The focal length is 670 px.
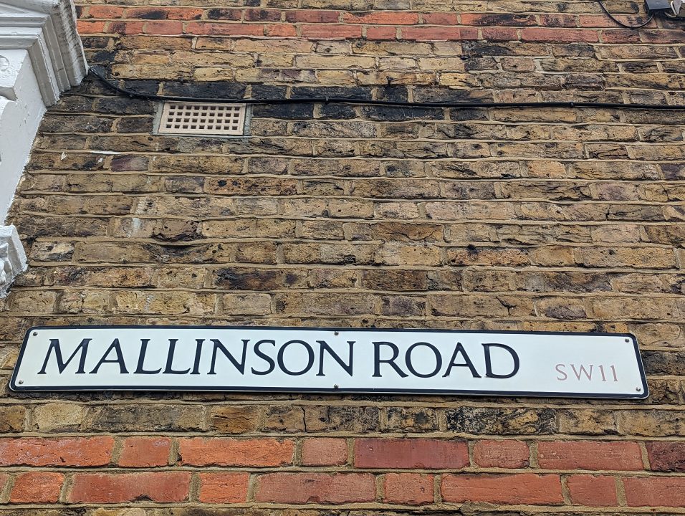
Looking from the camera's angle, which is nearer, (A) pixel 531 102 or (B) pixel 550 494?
(B) pixel 550 494

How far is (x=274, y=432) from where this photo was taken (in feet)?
7.20

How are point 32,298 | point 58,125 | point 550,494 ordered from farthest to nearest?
point 58,125
point 32,298
point 550,494

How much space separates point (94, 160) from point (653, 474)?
2435 mm

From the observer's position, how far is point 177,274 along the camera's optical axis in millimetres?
2529

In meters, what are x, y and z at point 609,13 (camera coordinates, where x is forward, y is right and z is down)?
(3.46, 1.38, -1.26)

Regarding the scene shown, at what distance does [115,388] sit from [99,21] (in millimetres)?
2059

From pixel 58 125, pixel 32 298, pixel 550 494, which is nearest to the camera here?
pixel 550 494

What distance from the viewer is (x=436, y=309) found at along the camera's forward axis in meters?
2.45

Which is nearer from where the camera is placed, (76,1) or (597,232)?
(597,232)

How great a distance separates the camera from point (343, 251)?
260 cm

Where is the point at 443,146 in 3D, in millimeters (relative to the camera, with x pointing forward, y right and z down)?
(2936, 444, -488)

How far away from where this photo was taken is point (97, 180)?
2.79 metres

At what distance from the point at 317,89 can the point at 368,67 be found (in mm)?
291

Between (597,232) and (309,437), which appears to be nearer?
(309,437)

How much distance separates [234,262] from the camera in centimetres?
256

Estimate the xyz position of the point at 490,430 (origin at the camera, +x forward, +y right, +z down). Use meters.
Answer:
(2.20, 0.49, 0.57)

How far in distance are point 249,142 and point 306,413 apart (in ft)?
4.19

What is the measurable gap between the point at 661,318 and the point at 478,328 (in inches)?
26.9

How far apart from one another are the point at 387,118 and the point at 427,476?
1.61 metres

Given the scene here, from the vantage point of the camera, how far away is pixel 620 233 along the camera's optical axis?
2680 millimetres

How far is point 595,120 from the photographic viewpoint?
3.04 meters

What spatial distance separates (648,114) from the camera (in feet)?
10.1
